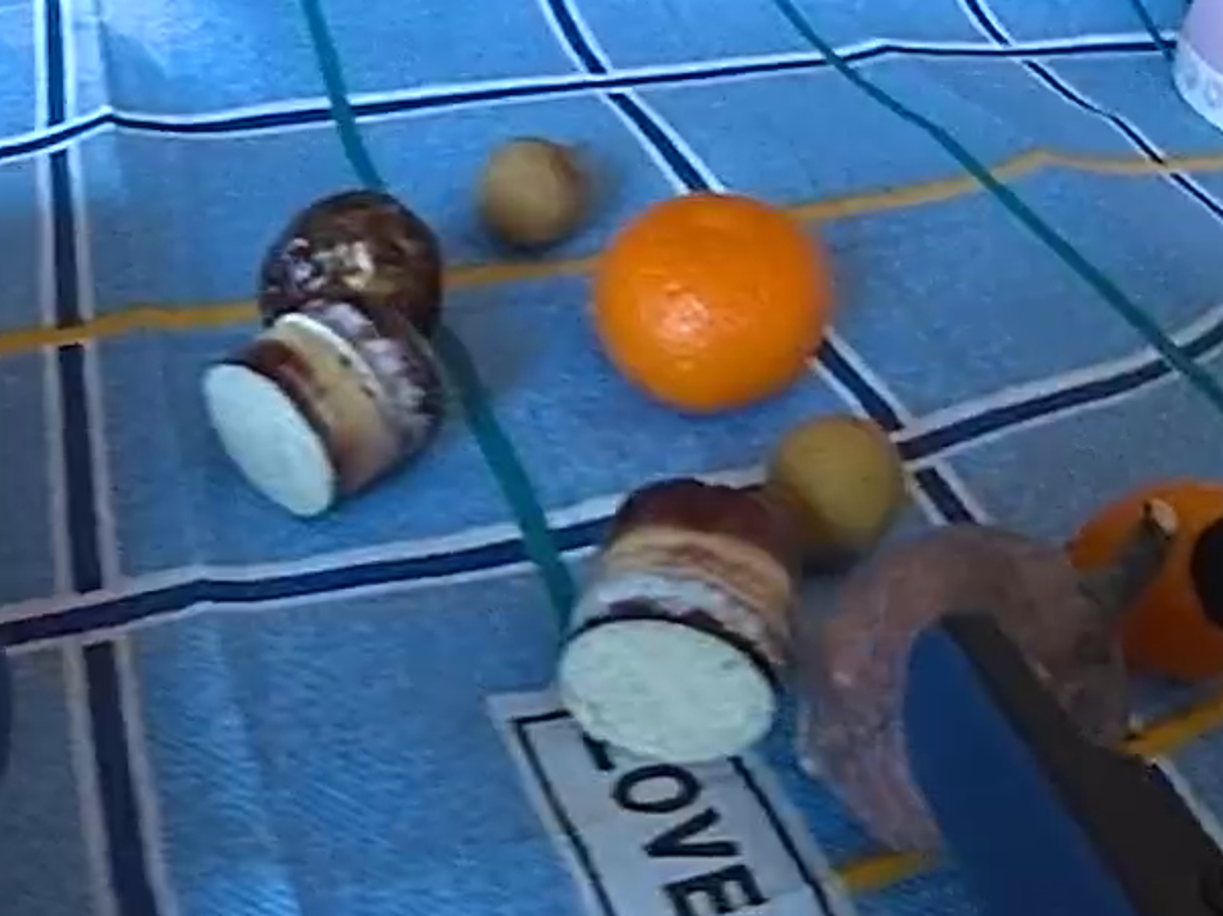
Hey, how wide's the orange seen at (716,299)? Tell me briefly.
About 47mm.
